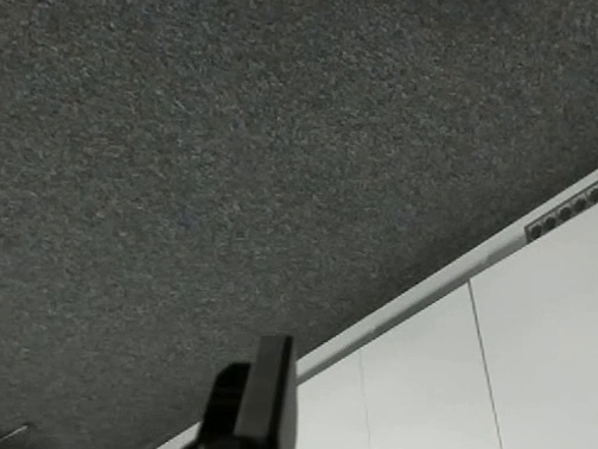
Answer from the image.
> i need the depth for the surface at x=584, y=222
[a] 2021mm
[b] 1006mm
[a] 2021mm
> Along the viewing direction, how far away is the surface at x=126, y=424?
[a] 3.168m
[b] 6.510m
[a] 3.168m
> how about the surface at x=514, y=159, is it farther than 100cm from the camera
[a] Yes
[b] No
[a] Yes
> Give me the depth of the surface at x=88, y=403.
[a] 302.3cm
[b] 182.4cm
[a] 302.3cm
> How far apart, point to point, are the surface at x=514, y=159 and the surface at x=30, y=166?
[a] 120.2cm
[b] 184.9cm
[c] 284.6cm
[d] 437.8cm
[a] 120.2cm
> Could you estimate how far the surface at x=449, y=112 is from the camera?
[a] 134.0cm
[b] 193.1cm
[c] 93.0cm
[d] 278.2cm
[b] 193.1cm
